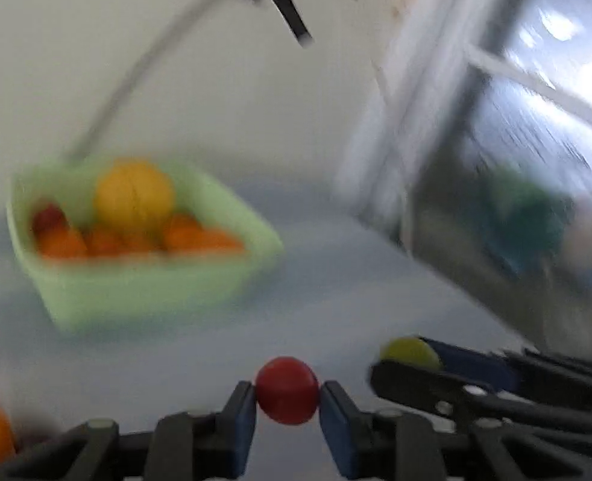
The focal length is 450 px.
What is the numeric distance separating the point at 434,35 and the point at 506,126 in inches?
6.13

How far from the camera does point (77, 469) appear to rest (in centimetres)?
7.1

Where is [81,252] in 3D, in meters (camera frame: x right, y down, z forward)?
(-0.136, 0.005, 0.262)

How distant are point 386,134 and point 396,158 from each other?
43mm

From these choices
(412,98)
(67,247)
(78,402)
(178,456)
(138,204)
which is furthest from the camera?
(412,98)

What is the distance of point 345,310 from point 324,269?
5.9cm

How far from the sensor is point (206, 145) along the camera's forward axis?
0.47 metres

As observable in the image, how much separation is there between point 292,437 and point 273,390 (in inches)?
4.14

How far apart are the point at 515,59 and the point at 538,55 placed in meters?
0.03

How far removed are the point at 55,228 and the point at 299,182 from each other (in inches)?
14.14

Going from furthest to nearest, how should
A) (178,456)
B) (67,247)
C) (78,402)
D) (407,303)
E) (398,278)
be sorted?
(398,278) > (407,303) > (67,247) > (78,402) > (178,456)

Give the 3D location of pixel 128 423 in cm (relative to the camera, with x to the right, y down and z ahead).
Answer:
(-8.4, 9.0, 20.0)

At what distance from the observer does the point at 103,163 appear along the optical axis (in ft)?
1.18

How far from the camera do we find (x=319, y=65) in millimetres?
512

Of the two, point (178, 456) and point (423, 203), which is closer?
point (178, 456)

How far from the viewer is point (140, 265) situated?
23.3cm

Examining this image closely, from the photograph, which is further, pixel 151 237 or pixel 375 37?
pixel 375 37

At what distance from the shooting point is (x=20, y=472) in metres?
0.07

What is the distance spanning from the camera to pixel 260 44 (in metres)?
0.44

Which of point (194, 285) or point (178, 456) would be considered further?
point (194, 285)

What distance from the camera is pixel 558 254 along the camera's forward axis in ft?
1.65

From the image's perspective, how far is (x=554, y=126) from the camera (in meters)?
0.48

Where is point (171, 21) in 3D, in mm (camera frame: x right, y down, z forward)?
(-111, -201, 363)
